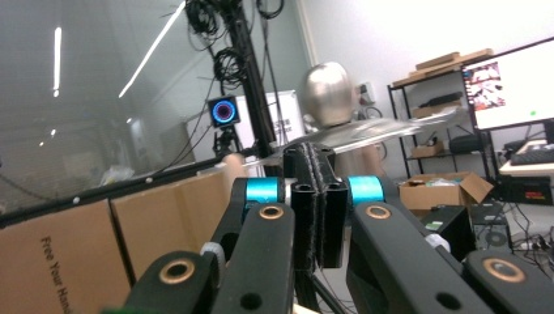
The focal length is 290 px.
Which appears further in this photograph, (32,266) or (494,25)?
(494,25)

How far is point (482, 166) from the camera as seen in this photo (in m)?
2.70

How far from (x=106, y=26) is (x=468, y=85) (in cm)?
288.0

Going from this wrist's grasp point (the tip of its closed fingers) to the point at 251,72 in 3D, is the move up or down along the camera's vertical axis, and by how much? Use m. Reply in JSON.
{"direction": "up", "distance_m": 0.417}

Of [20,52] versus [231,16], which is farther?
[20,52]

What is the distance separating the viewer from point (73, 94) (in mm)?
2341

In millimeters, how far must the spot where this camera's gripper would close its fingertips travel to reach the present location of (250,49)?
1419

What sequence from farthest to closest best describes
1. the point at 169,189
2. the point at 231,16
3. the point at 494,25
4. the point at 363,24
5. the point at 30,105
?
the point at 363,24 > the point at 494,25 > the point at 30,105 > the point at 169,189 > the point at 231,16

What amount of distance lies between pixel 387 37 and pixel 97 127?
3051mm

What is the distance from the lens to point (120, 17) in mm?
2625

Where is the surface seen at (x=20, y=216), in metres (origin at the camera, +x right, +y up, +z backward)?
(-0.833, -0.195, -0.912)

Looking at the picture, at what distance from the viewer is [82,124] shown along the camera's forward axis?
7.710 ft

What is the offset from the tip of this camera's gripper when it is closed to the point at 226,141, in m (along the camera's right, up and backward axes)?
(-0.252, 0.075, -1.250)

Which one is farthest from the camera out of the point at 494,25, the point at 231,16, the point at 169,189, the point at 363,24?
the point at 363,24

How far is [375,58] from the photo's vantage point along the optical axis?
3.28 meters

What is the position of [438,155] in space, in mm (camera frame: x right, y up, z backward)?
(1645, 13, -2890)

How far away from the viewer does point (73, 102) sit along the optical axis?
233.4 centimetres

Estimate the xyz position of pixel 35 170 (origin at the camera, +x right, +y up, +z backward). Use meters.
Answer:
(-1.831, -0.109, -2.134)

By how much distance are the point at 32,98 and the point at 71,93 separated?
256 millimetres

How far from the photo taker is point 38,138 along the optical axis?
217.0cm

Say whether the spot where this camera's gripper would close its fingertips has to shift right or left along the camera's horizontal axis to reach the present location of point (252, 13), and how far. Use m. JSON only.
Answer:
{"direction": "left", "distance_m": 0.144}

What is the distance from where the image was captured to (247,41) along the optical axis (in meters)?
1.42

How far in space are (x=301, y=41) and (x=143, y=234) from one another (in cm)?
302.4

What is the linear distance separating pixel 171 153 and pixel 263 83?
1643 millimetres

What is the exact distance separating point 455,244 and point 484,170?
1599mm

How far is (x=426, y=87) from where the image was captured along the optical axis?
2.98 m

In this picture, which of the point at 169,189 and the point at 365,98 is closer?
the point at 169,189
